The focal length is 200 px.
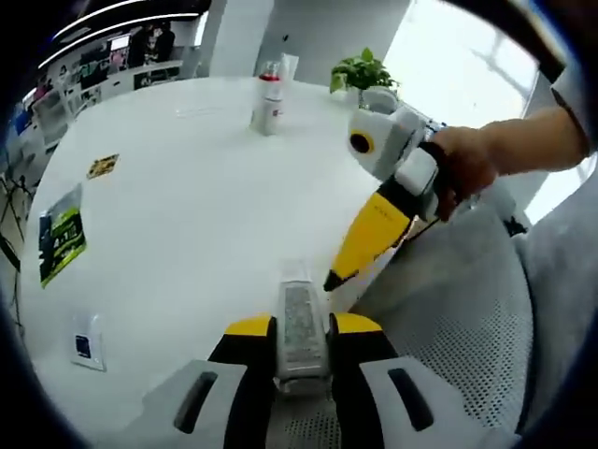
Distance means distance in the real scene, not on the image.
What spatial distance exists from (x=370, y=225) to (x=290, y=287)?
0.064 meters

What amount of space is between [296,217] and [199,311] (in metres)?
0.165

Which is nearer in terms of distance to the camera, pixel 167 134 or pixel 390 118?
pixel 390 118

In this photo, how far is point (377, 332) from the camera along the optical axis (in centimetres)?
7.7

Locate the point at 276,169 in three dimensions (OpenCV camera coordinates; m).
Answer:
(-0.044, -0.091, 0.319)

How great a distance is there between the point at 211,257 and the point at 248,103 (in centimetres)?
55.7

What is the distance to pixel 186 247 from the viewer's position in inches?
7.27

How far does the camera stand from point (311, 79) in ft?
7.732

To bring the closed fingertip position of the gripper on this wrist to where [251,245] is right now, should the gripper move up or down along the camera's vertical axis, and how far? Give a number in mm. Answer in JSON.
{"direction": "up", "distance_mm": 27}

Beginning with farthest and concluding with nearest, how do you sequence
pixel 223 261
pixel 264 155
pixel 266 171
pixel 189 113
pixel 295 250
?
pixel 189 113 > pixel 264 155 > pixel 266 171 > pixel 295 250 > pixel 223 261

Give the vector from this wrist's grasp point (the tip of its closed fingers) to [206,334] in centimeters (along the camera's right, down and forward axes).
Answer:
(-8.0, 4.4, 1.3)

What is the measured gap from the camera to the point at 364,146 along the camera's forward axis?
0.175 metres

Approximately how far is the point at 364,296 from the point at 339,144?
0.394 m

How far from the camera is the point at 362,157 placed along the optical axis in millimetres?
187

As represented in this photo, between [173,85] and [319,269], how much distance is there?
100.6cm

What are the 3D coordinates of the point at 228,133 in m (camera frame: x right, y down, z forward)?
(-0.157, -0.193, 0.368)

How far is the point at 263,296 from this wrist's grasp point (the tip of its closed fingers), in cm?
6.7

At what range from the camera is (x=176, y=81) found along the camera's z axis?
2.159 ft

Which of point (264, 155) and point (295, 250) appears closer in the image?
point (295, 250)

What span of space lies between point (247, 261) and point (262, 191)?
115 mm

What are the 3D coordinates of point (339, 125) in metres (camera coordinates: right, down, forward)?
(0.126, -0.334, 0.605)

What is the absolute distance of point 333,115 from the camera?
0.686 m

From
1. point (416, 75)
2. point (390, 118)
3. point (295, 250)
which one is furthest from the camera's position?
point (416, 75)

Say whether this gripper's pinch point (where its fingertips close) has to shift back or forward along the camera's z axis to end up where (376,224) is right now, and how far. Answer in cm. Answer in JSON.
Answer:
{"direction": "back", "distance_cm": 1.8}

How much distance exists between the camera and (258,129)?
0.401m

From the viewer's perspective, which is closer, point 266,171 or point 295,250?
point 295,250

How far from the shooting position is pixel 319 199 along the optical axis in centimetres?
29.8
